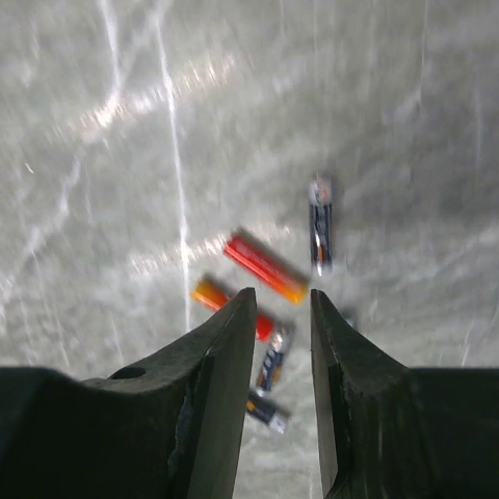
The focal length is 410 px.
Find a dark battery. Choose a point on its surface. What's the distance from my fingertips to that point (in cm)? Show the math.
Where the fingertips would meet: at (280, 298), depth ≈ 14.9 cm
Dark battery: at (321, 184), depth ≈ 16.8 cm
Forward = object depth - fingertip depth = 16.8 - 14.9 = 1.9 cm
Right of the fingertips ≈ 1.6 cm
Down from the fingertips ≈ -4.4 cm
Straight-line distance = √(forward² + right² + down²) = √(1.9² + 1.6² + (-4.4)²) = 5.1 cm
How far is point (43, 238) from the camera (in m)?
0.20
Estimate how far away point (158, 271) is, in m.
0.20
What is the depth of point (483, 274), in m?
0.18
